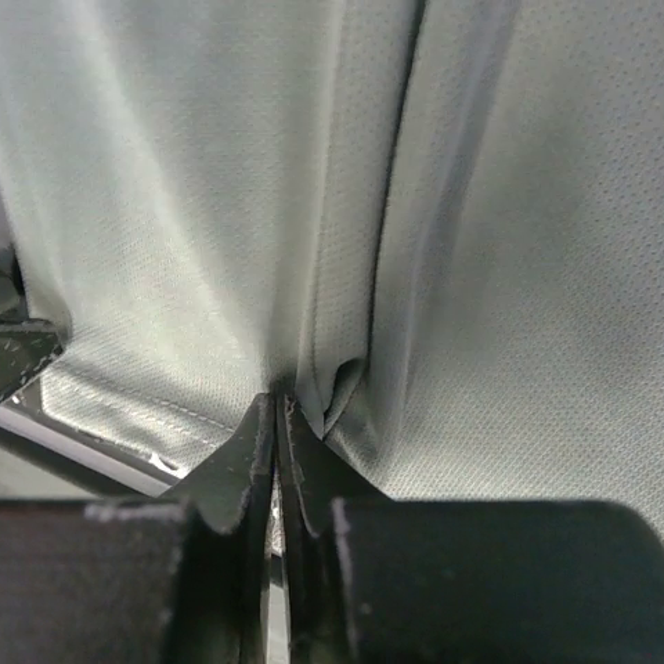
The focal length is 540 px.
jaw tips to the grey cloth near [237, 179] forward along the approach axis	2.2 cm
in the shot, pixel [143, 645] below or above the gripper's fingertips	below
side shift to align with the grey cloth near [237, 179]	left 0.8 cm
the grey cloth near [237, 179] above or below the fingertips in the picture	above
